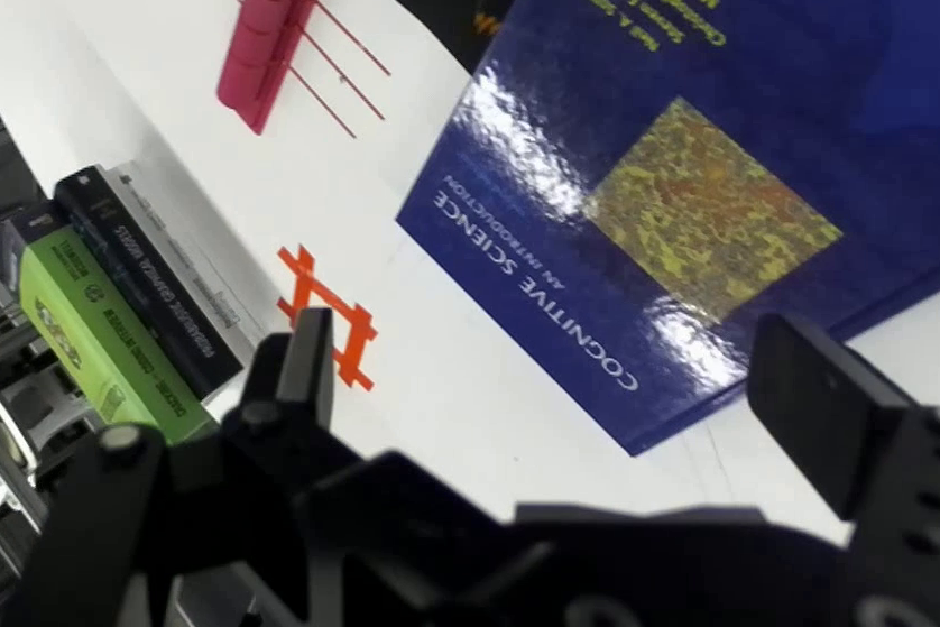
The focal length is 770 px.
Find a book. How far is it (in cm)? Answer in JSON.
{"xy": [771, 127], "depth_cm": 26.9}
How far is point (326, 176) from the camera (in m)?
0.536
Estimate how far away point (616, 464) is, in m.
0.474
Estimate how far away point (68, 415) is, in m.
2.261
